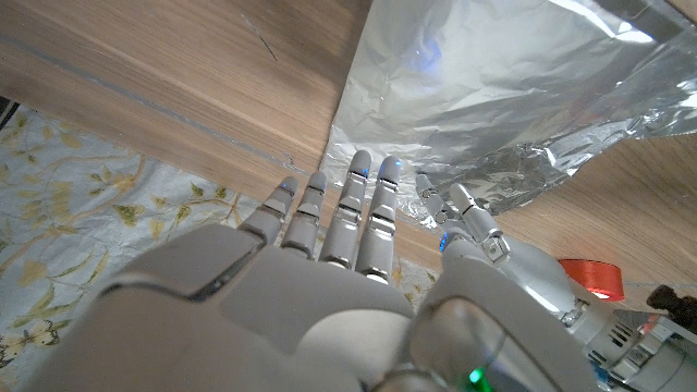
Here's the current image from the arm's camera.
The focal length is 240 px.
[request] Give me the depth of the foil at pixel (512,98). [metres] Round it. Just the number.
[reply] 0.17
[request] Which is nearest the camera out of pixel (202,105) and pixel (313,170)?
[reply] pixel (202,105)
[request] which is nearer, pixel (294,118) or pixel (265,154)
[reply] pixel (294,118)
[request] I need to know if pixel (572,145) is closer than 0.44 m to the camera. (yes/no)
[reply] Yes.
